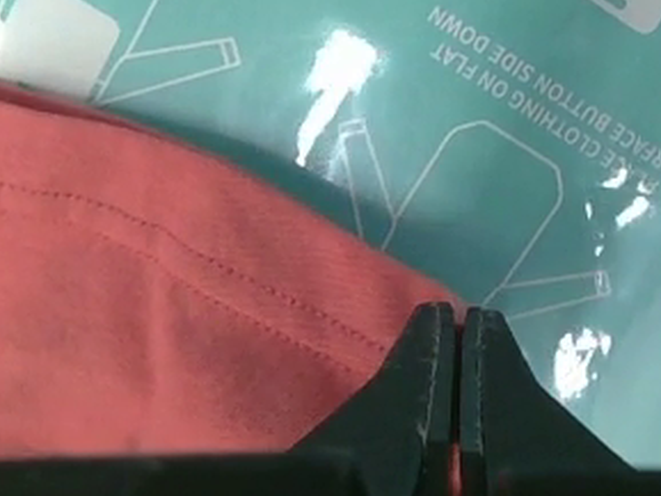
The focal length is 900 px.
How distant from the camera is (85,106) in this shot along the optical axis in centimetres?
17.4

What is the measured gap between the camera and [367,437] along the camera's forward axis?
89mm

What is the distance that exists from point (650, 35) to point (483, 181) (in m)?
0.040

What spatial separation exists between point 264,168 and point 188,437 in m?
0.056

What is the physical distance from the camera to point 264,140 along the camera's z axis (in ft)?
0.561

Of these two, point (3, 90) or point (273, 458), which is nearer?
point (273, 458)

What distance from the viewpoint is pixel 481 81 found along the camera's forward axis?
160mm

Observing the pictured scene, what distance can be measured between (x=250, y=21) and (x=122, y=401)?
0.257 ft

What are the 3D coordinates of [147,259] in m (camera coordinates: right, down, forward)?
(-0.034, 0.002, 0.178)

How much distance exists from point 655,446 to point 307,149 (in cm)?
9.1

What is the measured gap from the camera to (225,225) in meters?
0.173

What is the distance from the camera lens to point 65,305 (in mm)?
183

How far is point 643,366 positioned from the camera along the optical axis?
6.72 inches

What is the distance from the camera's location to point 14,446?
0.193 meters

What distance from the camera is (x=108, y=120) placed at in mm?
174

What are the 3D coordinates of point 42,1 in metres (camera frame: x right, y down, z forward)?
(-0.051, -0.045, 0.171)

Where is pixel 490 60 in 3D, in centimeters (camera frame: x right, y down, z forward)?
(2.9, -3.4, 15.9)

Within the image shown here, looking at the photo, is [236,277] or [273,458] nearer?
[273,458]

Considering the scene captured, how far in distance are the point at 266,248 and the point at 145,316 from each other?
0.028 m

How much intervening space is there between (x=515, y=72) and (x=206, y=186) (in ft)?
0.200

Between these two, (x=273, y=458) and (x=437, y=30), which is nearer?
(x=273, y=458)
